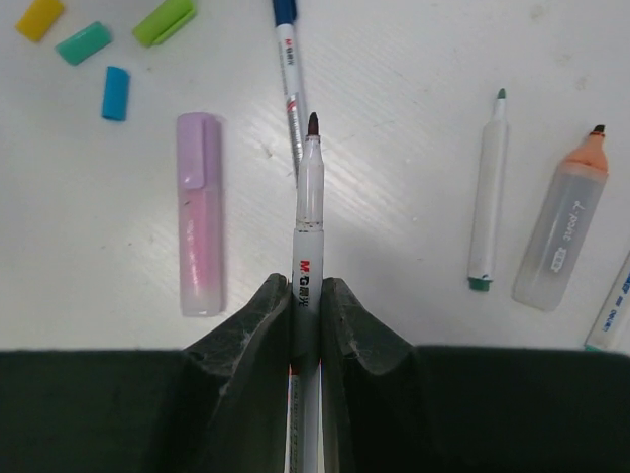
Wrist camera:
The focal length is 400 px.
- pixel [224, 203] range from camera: 24 centimeters
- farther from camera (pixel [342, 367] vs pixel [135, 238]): pixel [135, 238]
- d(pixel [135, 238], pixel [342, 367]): 21 centimeters
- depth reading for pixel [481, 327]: 22 centimeters
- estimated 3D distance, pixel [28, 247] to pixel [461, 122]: 27 centimeters
